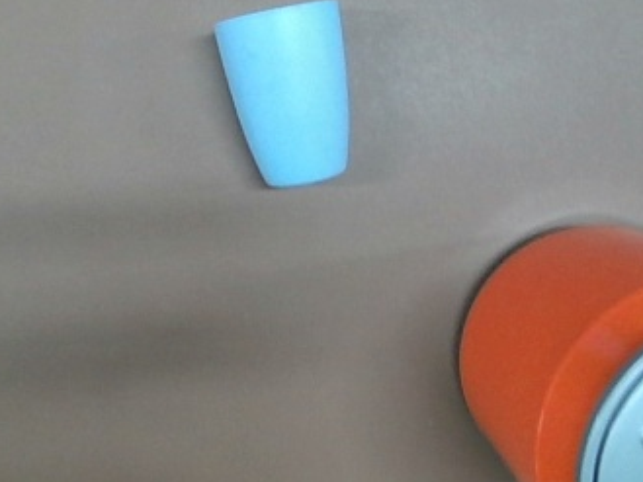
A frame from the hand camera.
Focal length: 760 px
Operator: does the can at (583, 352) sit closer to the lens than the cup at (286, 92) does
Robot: yes
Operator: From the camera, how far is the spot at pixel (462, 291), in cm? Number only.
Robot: 53.0
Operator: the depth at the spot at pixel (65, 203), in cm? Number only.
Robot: 50.8
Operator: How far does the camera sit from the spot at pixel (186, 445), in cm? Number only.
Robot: 53.9
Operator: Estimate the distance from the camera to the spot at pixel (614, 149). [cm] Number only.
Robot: 51.9
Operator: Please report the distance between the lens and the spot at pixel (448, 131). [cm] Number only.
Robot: 51.2
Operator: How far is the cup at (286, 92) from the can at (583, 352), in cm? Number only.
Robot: 21.4
